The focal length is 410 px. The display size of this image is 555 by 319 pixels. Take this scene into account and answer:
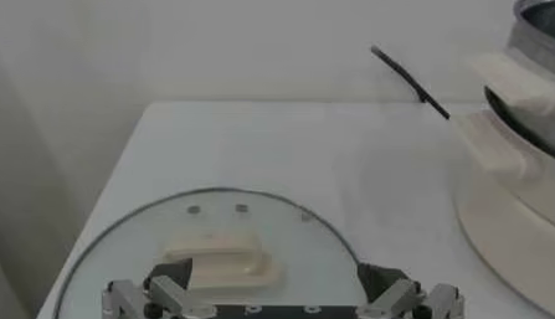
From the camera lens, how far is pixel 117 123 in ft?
2.257

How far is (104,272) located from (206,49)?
37.1 cm

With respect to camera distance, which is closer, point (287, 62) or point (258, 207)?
point (258, 207)

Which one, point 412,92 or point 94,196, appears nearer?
point 412,92

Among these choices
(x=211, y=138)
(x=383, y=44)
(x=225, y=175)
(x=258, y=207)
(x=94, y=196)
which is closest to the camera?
(x=258, y=207)

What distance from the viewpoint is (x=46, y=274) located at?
35.92 inches

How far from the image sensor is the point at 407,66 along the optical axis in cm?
65.0

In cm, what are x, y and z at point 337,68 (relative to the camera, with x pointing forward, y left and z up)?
(64.7, -9.2, 14.1)

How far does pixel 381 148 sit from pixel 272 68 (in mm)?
210

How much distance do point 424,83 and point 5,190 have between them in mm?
791

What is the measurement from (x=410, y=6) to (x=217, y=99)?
319 mm

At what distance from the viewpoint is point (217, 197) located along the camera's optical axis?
0.467m

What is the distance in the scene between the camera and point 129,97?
662 millimetres

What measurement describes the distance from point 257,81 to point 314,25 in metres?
0.122

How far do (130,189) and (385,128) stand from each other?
0.368m

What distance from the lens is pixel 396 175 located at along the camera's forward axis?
524 millimetres

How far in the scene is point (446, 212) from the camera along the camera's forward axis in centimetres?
47.2

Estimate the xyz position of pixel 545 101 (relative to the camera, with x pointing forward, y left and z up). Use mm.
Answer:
(296, -187, 41)

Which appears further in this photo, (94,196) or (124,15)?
(94,196)

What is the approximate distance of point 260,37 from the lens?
0.615m

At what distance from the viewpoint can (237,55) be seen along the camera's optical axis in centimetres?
62.9

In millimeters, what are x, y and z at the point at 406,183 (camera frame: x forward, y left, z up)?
(513, -158, -29)

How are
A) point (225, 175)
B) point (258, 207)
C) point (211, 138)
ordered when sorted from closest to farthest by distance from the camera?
1. point (258, 207)
2. point (225, 175)
3. point (211, 138)
